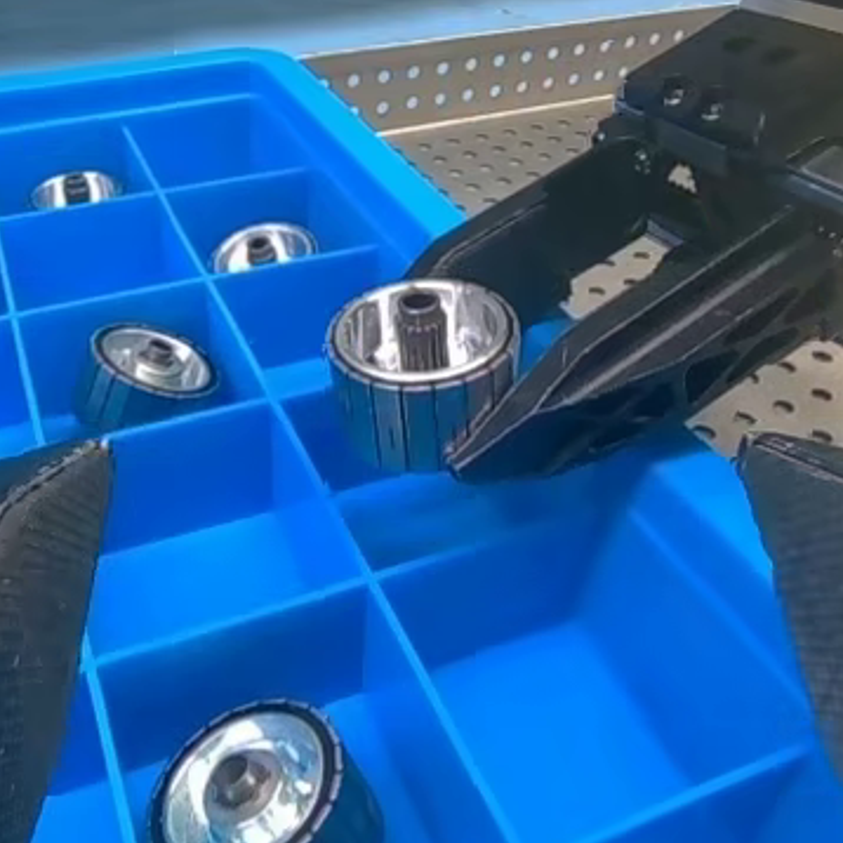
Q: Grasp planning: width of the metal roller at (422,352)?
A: 32 millimeters
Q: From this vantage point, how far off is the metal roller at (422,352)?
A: 165 millimeters
